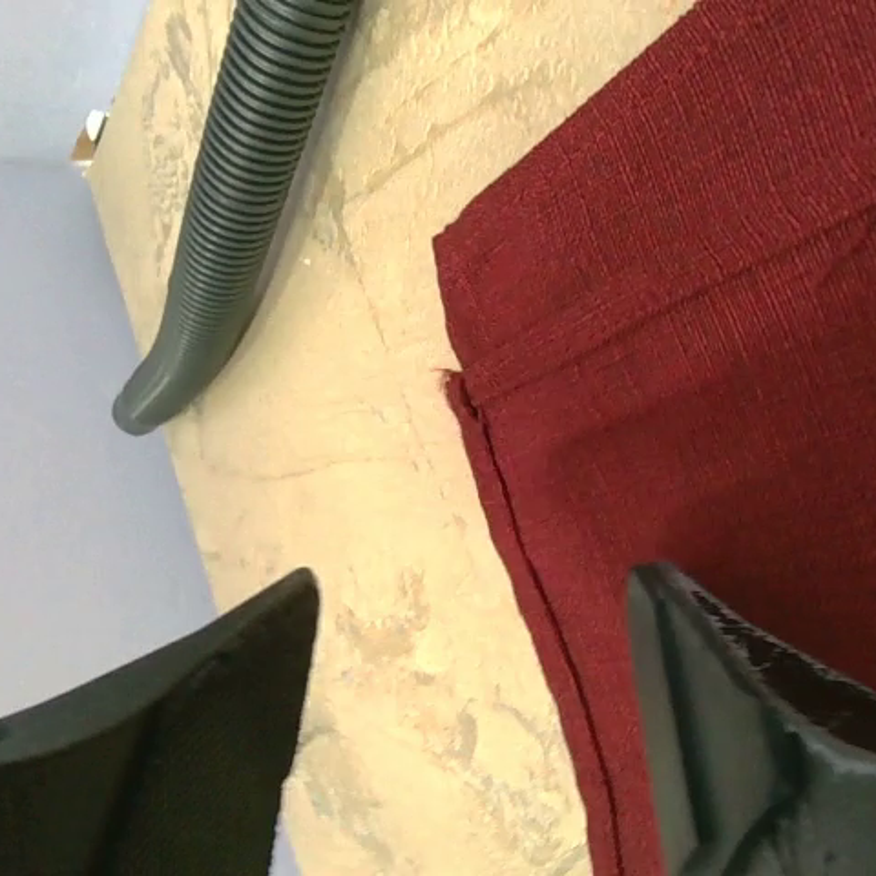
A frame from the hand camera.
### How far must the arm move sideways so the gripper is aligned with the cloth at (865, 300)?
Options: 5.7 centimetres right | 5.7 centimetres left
5.7 centimetres right

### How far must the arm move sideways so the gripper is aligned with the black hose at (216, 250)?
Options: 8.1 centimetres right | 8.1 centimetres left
8.1 centimetres left

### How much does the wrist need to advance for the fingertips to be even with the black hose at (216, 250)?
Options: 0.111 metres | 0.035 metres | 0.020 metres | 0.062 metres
0.111 metres

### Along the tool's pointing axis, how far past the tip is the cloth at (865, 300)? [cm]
1.0 centimetres

